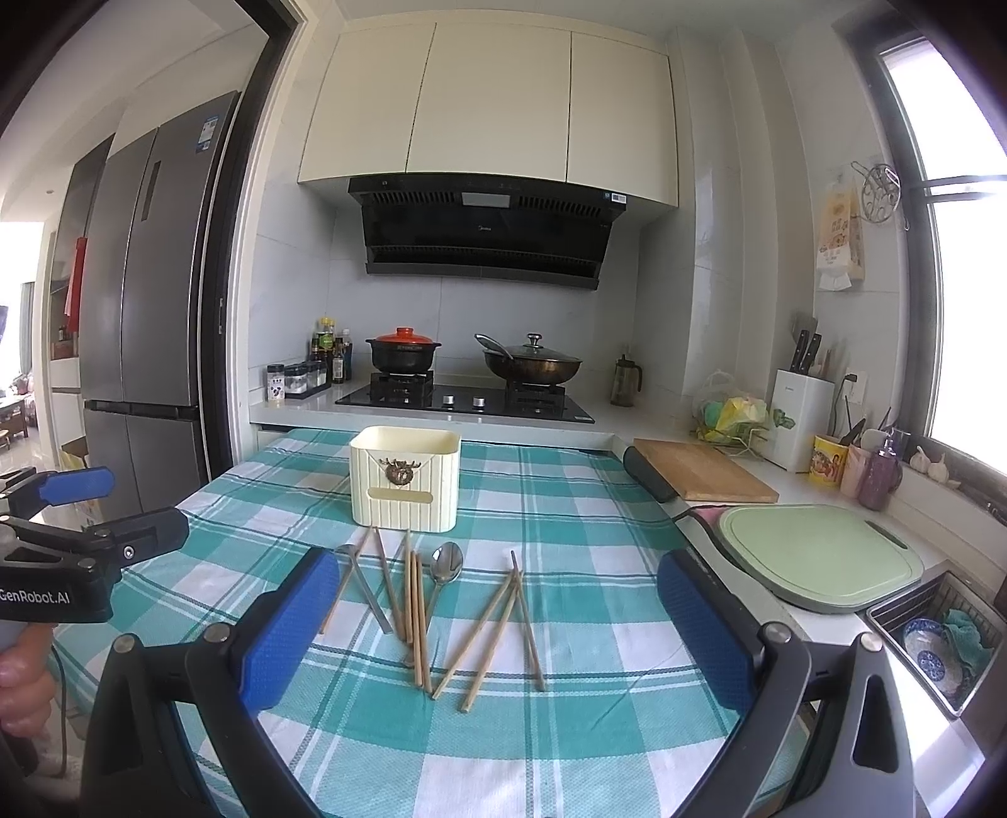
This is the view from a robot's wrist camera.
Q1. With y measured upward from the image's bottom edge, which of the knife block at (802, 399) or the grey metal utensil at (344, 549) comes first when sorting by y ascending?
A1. The grey metal utensil.

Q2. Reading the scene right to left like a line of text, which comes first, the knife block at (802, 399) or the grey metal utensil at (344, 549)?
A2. The knife block.

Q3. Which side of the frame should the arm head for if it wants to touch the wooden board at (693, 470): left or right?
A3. Right.

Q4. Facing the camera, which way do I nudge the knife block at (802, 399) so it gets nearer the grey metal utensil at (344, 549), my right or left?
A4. Right.

